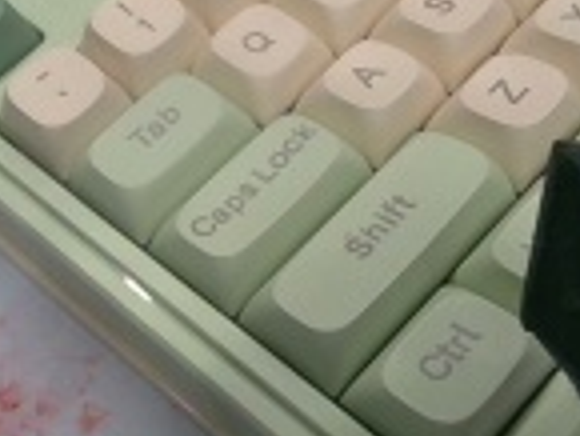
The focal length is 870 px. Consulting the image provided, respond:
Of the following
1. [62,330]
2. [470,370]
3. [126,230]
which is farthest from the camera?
[62,330]

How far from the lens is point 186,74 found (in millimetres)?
140

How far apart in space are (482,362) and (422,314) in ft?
0.033

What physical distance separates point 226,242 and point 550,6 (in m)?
0.064

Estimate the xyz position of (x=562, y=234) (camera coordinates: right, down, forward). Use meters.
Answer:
(0.028, 0.002, 0.095)

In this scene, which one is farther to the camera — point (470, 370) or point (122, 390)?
point (122, 390)

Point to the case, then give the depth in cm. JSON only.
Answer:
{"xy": [162, 314], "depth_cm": 12.6}

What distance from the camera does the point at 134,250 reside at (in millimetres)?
130

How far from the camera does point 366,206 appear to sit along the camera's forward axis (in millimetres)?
125

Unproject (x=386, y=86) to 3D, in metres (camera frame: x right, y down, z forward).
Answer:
(0.014, -0.020, 0.137)

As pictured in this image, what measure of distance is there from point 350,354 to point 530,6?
0.227 feet

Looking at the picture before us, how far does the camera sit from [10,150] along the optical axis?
14.2 cm

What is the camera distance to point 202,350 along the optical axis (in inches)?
4.80

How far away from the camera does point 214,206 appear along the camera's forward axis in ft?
0.417

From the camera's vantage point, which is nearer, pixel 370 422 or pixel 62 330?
pixel 370 422

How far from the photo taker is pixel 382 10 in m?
0.151

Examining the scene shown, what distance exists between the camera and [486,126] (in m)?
0.131

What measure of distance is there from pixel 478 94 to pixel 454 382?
0.046m
